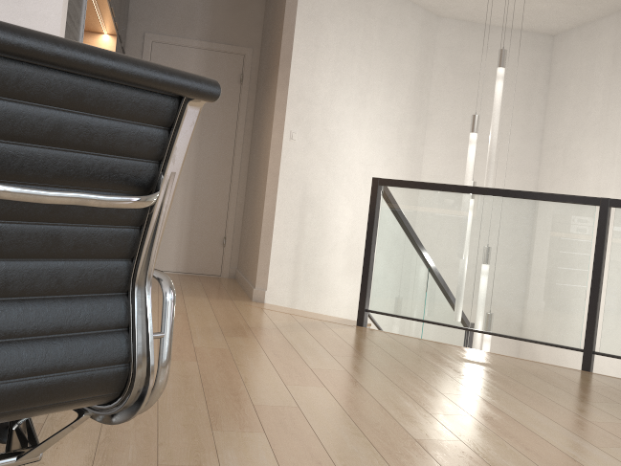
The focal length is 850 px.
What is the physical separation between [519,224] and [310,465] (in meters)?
2.86

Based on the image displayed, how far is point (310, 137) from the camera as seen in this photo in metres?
6.61

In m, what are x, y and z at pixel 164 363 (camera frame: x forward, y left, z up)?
(1.48, 0.25, -0.22)

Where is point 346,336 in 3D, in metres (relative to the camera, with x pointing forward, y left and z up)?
(5.21, -0.22, -0.63)

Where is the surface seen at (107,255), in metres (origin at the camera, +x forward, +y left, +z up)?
(1.39, 0.33, -0.04)

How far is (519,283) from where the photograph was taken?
16.6 ft

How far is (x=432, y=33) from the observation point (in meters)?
8.05

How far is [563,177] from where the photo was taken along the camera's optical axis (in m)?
7.87

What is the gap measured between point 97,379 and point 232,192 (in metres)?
6.51

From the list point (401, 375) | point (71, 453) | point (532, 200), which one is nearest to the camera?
point (71, 453)

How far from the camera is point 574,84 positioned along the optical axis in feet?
25.6

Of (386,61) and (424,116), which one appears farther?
(424,116)

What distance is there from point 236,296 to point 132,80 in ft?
17.9

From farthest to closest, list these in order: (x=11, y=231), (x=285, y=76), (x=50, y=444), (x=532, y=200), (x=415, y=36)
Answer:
1. (x=415, y=36)
2. (x=285, y=76)
3. (x=532, y=200)
4. (x=50, y=444)
5. (x=11, y=231)

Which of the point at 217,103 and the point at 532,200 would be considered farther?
the point at 217,103

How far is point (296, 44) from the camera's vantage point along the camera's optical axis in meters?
6.33

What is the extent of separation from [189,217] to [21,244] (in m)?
6.61

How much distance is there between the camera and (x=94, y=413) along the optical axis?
1.53 metres

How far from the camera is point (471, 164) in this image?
6421 mm

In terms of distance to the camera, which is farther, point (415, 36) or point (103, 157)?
point (415, 36)

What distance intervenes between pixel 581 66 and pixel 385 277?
3451mm

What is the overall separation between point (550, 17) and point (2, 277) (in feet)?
23.6

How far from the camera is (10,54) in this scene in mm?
1064
